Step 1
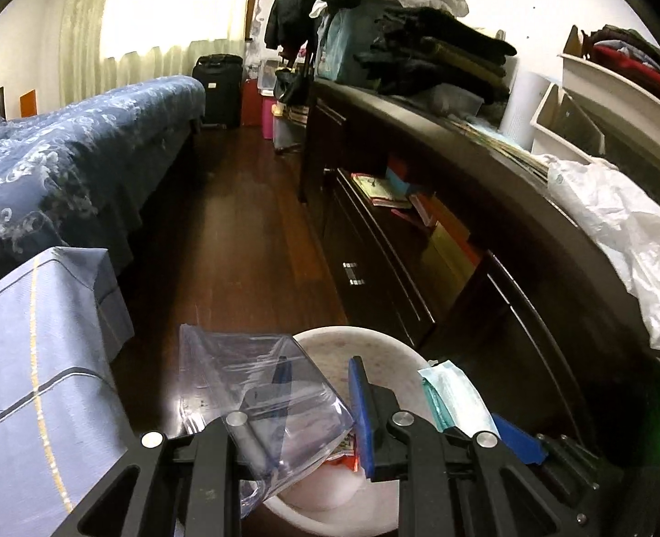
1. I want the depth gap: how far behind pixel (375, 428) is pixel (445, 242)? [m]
by 0.502 metres
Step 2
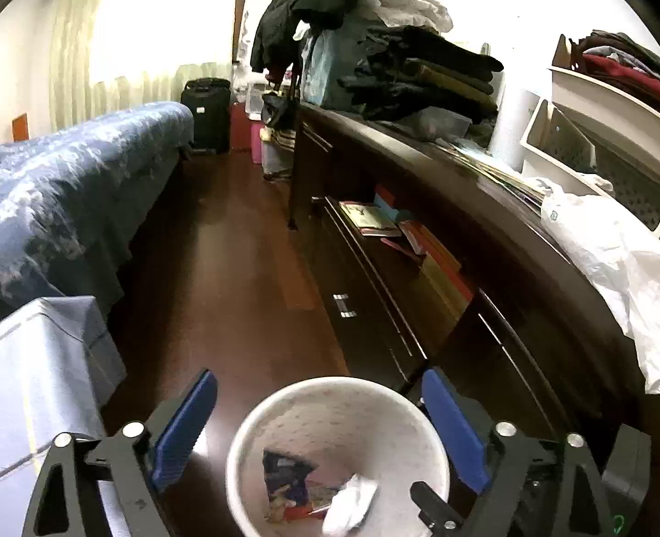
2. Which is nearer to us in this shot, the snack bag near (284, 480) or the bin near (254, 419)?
That's the bin.
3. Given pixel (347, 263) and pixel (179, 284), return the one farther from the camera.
It's pixel (179, 284).
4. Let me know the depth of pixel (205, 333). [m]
Maybe 0.812 metres.
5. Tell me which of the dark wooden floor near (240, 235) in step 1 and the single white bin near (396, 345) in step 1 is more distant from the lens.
That's the dark wooden floor.
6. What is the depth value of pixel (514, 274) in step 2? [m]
The depth is 0.250 metres.
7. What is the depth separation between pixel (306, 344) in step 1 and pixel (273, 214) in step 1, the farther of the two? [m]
0.973 metres, approximately.
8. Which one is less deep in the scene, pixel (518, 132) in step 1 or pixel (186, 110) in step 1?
Pixel (518, 132) in step 1 is nearer.
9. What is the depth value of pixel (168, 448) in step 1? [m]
Estimated at 0.058 metres.
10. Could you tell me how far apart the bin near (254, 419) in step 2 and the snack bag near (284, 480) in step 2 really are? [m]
Straight line: 0.193 metres.
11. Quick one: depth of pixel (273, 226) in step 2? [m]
1.392 metres, roughly.
